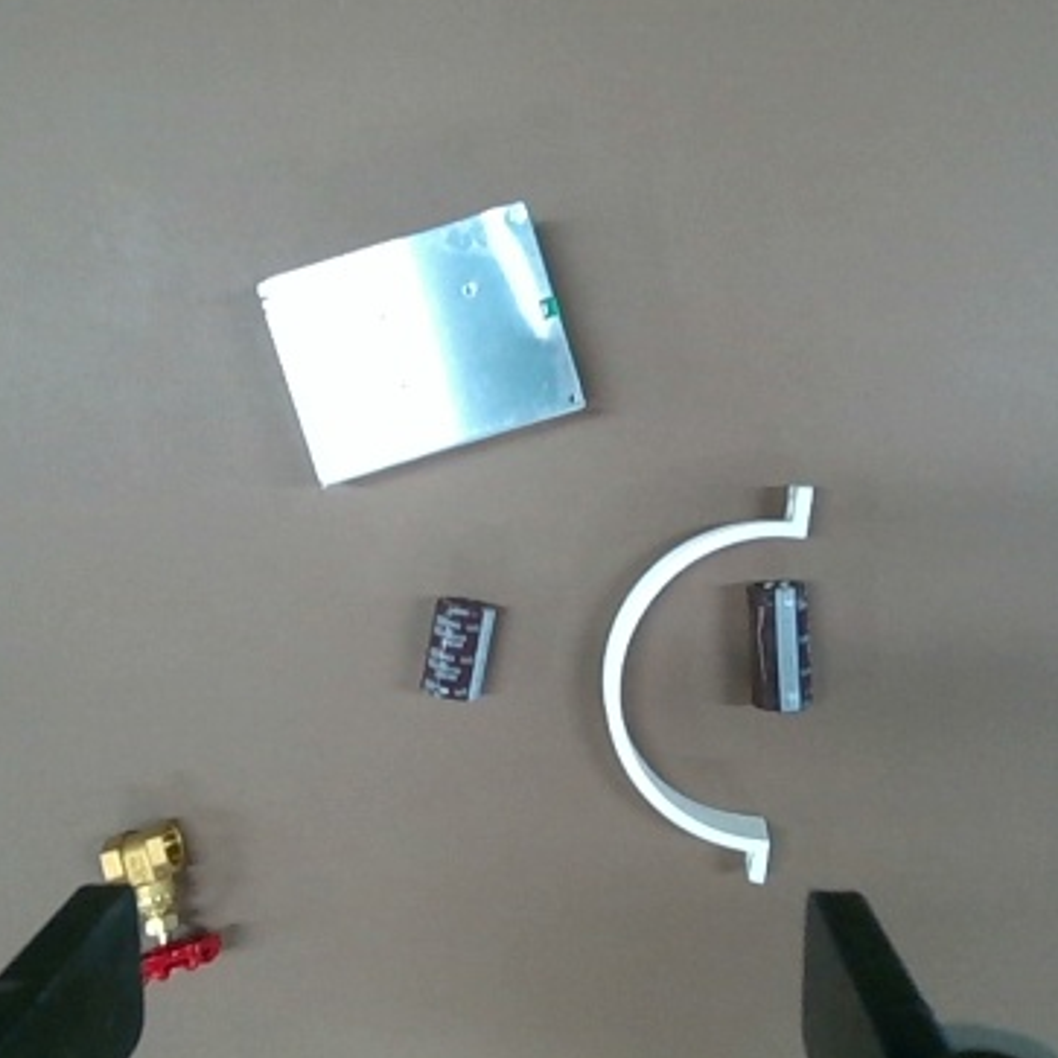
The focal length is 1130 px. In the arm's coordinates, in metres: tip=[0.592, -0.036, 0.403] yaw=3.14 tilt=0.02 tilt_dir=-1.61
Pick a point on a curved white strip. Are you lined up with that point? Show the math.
Curved white strip: pixel (730, 832)
Spot straight below the gripper: (523, 592)
Error right in the picture ≈ 0.101 m
Error up in the picture ≈ -0.120 m
Picture right, in the arm's axes = (cos(yaw), sin(yaw)) = (cos(3.14), sin(3.14)) = (-1.000, 0.002)
Picture up, in the arm's axes = (-sin(yaw), cos(yaw)) = (-0.002, -1.000)
Move = error right × picture right + error up × picture up = 0.101 × (-1.000, 0.002) + (-0.120) × (-0.002, -1.000) = (-0.101, 0.120) m
New position = tip + move = (0.592, -0.036) + (-0.101, 0.120) = (0.491, 0.084) m
Distance to move = √((-0.101)² + 0.120²) = 0.157 m
Lined up (within 0.02 m)? 0.157 ≥ 0.02, so no
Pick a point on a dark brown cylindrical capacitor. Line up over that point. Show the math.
Dark brown cylindrical capacitor: pixel (776, 601)
Spot straight below the gripper: (523, 592)
Error right in the picture ≈ 0.122 m
Error up in the picture ≈ -0.003 m
Picture right, in the arm's axes = (cos(yaw), sin(yaw)) = (cos(3.14), sin(3.14)) = (-1.000, 0.002)
Picture up, in the arm's axes = (-sin(yaw), cos(yaw)) = (-0.002, -1.000)
Move = error right × picture right + error up × picture up = 0.122 × (-1.000, 0.002) + (-0.003) × (-0.002, -1.000) = (-0.122, 0.003) m
New position = tip + move = (0.592, -0.036) + (-0.122, 0.003) = (0.470, -0.033) m
Distance to move = √((-0.122)² + 0.003²) = 0.122 m
Lined up before moving (within 0.02 m)? 0.122 ≥ 0.02, so no
